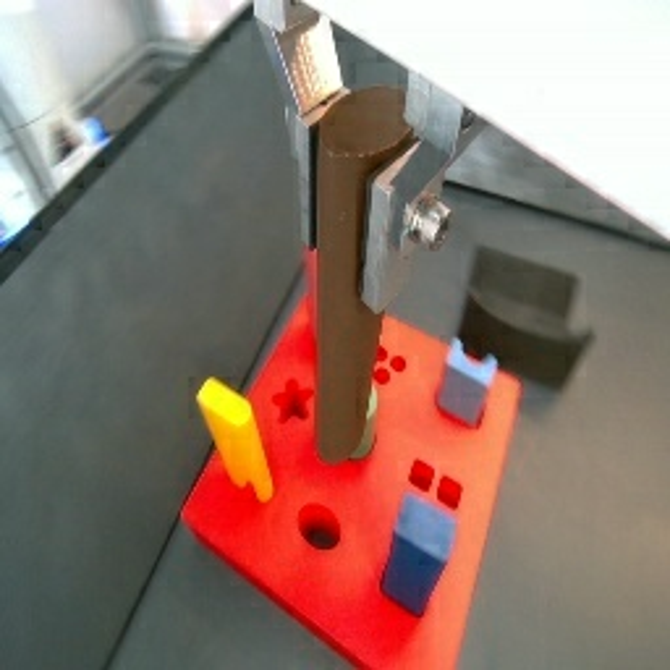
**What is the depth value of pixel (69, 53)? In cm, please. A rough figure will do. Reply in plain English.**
Its depth is about 82 cm.

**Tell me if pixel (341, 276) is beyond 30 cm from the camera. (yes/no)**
No.

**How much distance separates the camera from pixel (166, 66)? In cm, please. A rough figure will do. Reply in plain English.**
Around 97 cm.

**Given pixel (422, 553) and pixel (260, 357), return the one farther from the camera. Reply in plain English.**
Pixel (260, 357).

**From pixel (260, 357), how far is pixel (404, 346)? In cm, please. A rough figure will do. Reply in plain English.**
17 cm or so.

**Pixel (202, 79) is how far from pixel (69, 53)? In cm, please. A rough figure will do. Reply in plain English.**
They're about 55 cm apart.

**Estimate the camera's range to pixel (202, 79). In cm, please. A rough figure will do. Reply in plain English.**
Somewhere near 47 cm.

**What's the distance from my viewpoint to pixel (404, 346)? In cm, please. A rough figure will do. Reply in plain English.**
42 cm, roughly.

